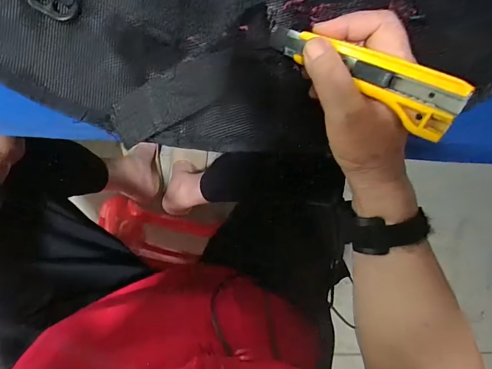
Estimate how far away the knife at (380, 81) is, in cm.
26.1
